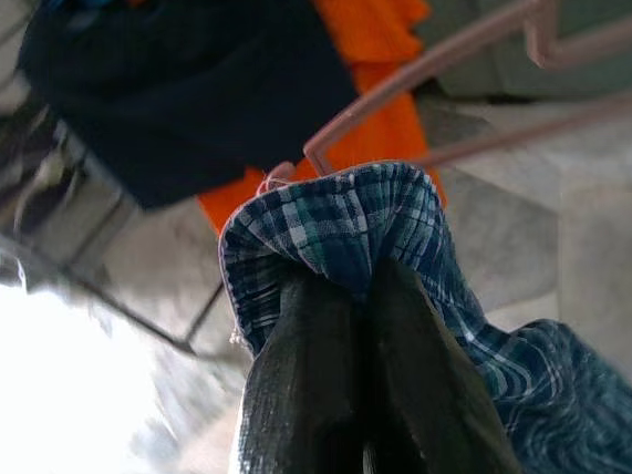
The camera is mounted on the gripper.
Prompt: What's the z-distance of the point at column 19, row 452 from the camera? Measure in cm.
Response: 114.7

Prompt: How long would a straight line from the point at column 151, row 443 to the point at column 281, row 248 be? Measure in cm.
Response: 108.8

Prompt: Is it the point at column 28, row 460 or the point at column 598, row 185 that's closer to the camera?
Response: point at column 598, row 185

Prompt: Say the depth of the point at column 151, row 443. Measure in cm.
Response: 99.4

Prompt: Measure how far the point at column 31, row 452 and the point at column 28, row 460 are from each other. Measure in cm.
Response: 1.9

